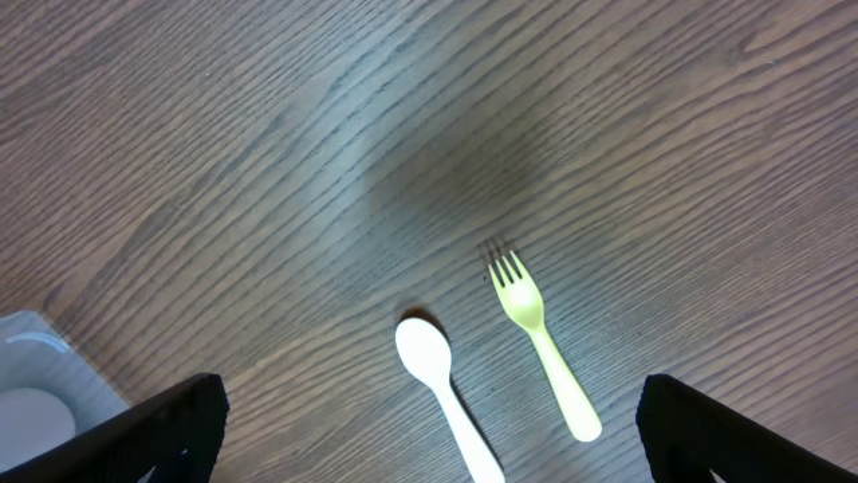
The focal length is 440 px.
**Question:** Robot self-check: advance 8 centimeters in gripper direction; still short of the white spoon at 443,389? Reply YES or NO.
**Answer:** YES

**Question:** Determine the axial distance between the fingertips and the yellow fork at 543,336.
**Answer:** 6.5 inches

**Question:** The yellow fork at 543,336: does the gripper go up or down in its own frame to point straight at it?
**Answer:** down

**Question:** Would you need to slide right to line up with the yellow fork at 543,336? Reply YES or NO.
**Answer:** YES

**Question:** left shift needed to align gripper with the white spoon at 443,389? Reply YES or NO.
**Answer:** NO

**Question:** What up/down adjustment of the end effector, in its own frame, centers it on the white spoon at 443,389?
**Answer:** 5.9 inches down

